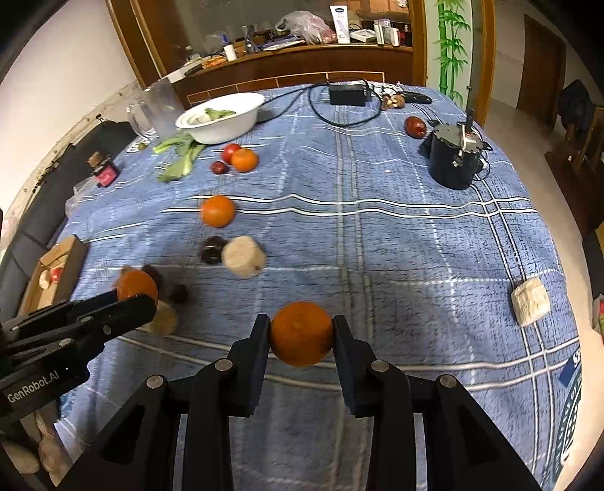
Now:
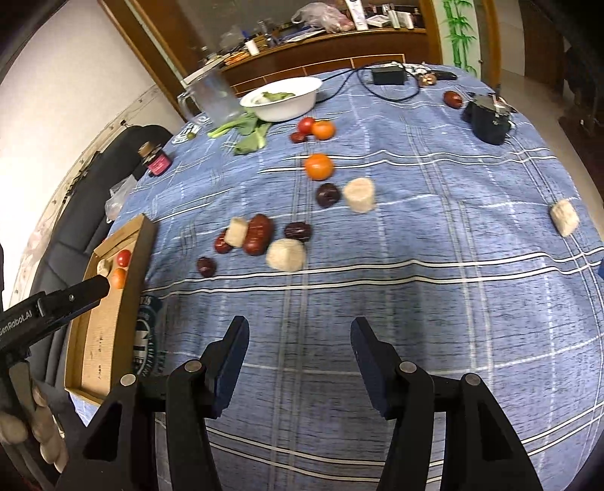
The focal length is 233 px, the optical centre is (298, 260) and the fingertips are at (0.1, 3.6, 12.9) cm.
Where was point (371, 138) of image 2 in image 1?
[287, 176]
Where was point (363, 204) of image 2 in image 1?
[241, 271]
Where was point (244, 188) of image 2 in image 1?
[147, 227]
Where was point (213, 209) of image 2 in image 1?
[121, 246]
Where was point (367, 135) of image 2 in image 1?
[285, 171]
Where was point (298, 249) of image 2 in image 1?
[165, 315]
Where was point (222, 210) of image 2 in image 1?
[128, 248]
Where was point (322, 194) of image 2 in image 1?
[206, 249]
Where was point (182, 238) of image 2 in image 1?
[97, 271]
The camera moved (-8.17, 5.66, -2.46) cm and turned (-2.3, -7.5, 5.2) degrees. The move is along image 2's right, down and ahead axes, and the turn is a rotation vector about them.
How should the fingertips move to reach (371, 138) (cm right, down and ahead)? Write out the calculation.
In image 1: (287, 176)
Lens distortion: too large to triangulate
Estimated depth ≈ 25.4 cm
Right of the camera ≈ 9.2 cm
Down from the camera ≈ -15.4 cm
Offset = (right, down, depth) - fingertips = (9.2, -15.4, 25.4) - (0.1, 3.6, 12.9) = (9.1, -19.0, 12.5) cm
Would the fingertips close on that exact spot? no
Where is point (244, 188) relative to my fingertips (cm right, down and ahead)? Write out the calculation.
In image 1: (147, 227)
Lens distortion: too large to triangulate
Estimated depth ≈ 27.5 cm
Right of the camera ≈ -6.8 cm
Down from the camera ≈ -9.1 cm
Offset = (right, down, depth) - fingertips = (-6.8, -9.1, 27.5) - (0.1, 3.6, 12.9) = (-6.9, -12.7, 14.6) cm
Would the fingertips close on that exact spot? no
